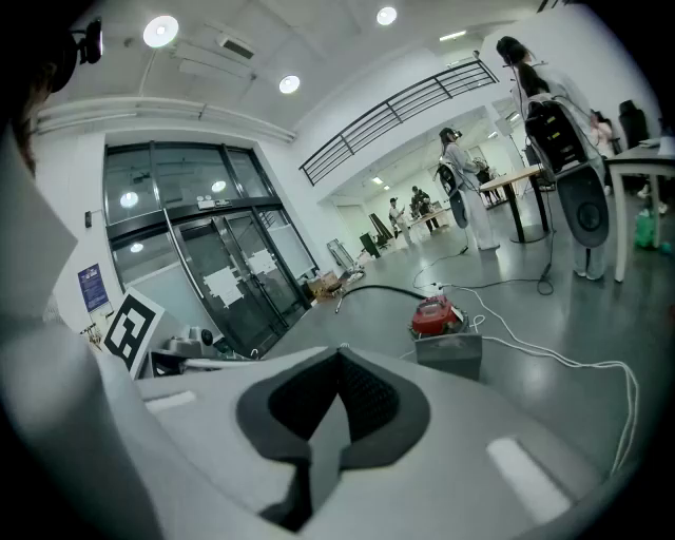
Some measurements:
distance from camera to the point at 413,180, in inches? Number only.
278.2
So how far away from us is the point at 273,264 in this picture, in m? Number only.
3.047
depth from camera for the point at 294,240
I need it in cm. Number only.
382.0
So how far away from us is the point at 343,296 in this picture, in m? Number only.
2.985
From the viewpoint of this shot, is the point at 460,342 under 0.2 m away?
no
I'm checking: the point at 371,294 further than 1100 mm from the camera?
yes
